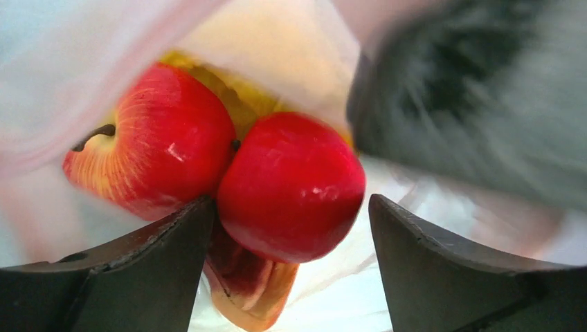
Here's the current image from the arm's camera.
Query: Is the red fruit at pixel (x=292, y=188) inside 6 centimetres of the manipulator's finger tips?
Result: yes
